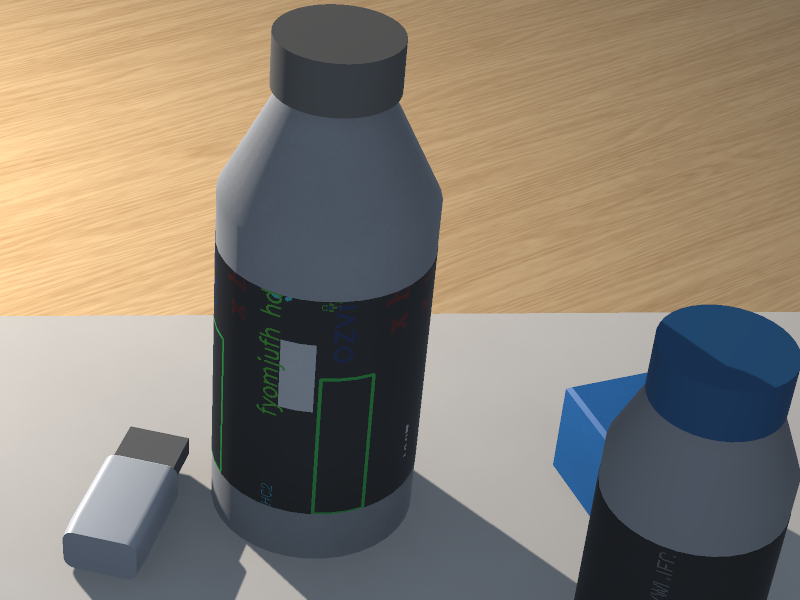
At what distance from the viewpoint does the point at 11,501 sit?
1.379 ft

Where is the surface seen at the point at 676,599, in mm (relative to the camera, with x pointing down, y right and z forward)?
(64, 59, 348)

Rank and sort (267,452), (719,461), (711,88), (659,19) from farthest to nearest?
(659,19) > (711,88) > (267,452) > (719,461)

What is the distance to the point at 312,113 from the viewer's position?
13.93 inches

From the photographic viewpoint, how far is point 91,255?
42.94 inches

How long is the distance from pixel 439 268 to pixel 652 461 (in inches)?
30.52

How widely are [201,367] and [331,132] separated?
0.136 m

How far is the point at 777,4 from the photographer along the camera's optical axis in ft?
4.994

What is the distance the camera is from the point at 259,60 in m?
1.345

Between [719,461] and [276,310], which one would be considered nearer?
[719,461]

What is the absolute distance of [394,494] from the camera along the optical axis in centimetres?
41.3

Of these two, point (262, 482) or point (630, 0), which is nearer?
point (262, 482)

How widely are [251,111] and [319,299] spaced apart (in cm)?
92.2

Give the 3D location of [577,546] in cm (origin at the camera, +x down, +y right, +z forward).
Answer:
(6.4, 4.6, 42.3)

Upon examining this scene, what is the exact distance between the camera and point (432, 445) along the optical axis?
45.2 cm

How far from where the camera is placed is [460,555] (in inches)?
16.41

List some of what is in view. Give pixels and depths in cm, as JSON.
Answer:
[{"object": "bottle", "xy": [698, 465], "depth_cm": 33.3}]

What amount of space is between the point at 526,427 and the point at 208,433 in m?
0.089
